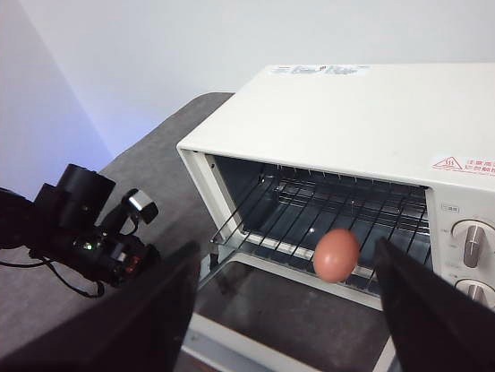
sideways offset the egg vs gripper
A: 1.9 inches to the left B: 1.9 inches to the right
B
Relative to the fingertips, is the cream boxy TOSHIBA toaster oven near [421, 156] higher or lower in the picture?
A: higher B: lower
A
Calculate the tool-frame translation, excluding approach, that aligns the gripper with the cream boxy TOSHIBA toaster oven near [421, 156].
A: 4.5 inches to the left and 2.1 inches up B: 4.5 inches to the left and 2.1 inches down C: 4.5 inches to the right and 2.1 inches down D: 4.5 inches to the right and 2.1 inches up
C
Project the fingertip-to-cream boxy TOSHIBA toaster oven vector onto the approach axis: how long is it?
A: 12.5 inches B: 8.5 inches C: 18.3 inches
B
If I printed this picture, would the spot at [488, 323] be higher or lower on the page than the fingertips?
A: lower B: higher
A
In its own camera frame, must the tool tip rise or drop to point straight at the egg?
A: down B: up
A
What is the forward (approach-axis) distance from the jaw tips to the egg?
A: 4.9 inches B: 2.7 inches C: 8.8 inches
C
